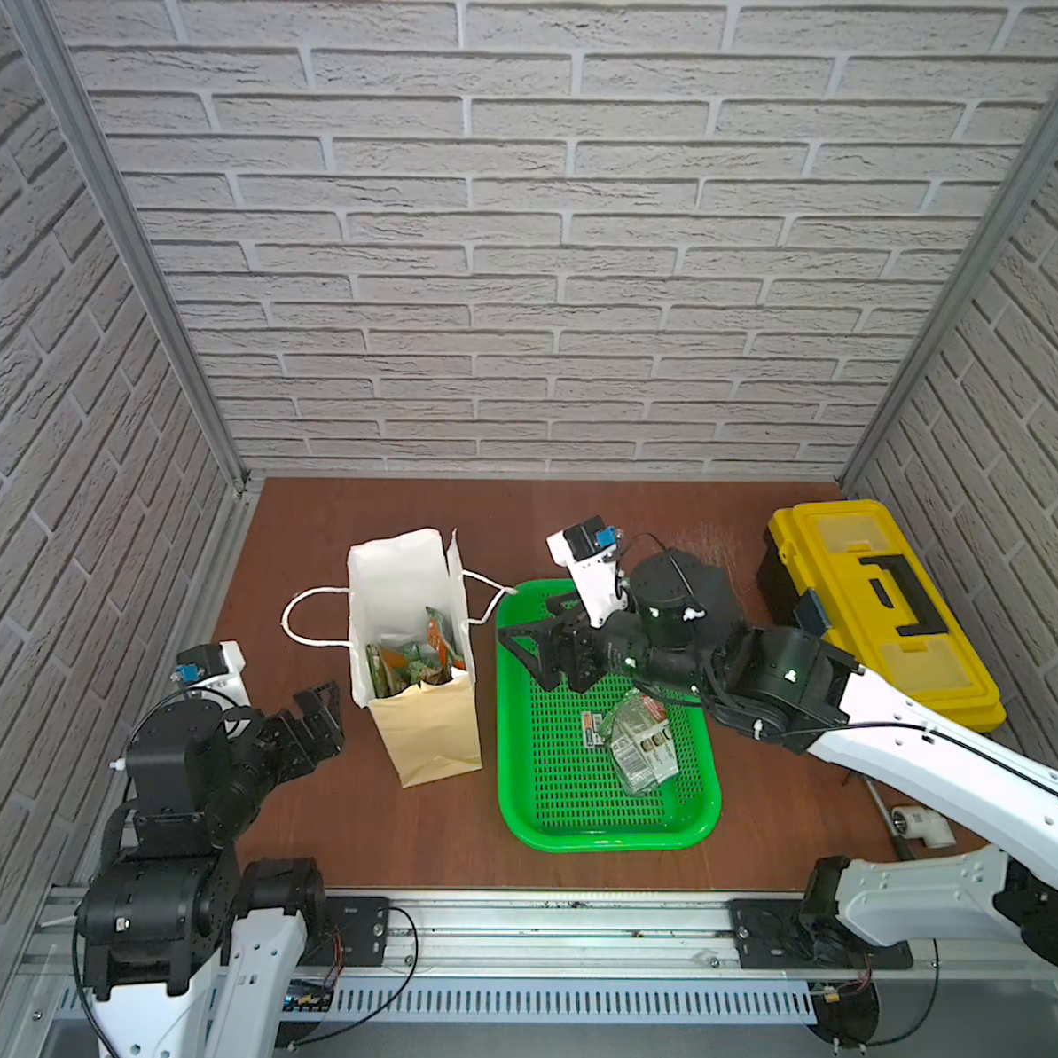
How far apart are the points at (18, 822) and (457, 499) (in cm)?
77.0
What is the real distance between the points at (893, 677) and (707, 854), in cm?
31.8
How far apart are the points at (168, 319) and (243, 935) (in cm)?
84.8
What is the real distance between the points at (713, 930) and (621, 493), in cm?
71.4
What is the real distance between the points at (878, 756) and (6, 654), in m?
0.837
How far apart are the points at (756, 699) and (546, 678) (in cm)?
18.2
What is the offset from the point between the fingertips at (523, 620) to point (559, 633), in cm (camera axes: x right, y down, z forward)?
3.0, 0.1, -8.8
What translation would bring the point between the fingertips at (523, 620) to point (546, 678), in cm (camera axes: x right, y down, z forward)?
1.9, 4.2, -8.2
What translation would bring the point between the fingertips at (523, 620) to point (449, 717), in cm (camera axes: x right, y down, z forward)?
-8.1, 11.2, 5.0
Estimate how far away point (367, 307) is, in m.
1.000
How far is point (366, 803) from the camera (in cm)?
85.1
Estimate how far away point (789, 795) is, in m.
0.866
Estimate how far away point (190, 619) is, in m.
1.082
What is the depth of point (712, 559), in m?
1.113
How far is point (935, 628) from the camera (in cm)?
82.5
